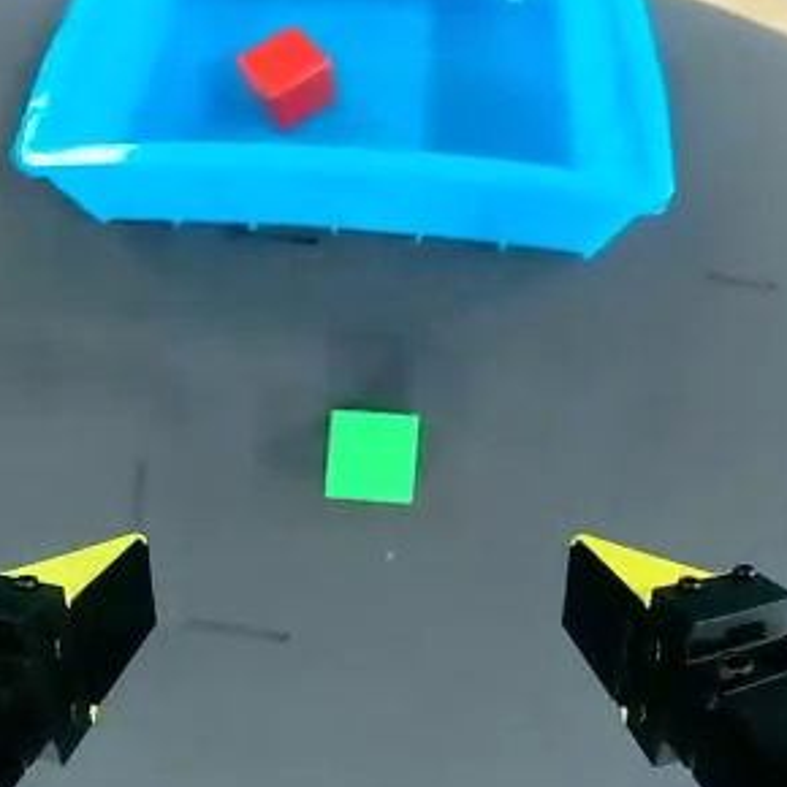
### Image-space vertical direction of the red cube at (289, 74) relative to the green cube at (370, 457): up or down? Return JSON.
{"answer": "up"}

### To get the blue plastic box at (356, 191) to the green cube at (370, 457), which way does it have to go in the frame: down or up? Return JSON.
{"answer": "down"}

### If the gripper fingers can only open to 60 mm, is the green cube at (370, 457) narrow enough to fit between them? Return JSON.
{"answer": true}

